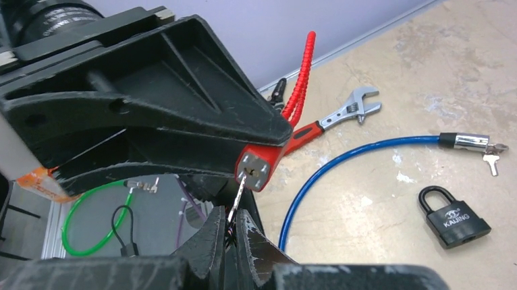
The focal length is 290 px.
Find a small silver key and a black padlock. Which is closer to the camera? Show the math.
Small silver key: at (490, 158), depth ≈ 42.8 cm
Black padlock: at (454, 222), depth ≈ 38.8 cm
Comparison: 38.8 < 42.8
Answer: black padlock
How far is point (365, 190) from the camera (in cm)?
48.6
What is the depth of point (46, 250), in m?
0.752
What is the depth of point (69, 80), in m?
0.123
